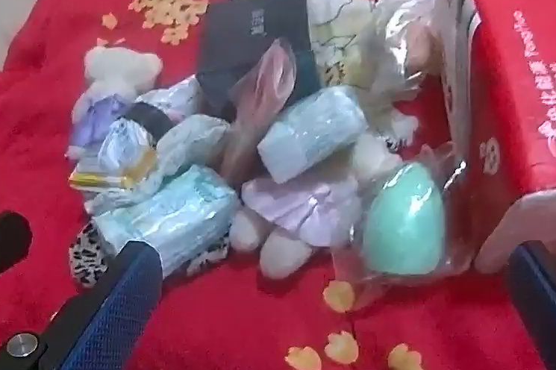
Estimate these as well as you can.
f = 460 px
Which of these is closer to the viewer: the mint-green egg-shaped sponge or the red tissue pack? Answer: the red tissue pack
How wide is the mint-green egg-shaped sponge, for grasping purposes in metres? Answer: 0.038 m
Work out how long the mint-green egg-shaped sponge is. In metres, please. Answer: 0.054 m
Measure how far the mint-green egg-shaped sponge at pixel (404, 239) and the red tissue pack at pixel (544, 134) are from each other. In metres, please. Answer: 0.080 m
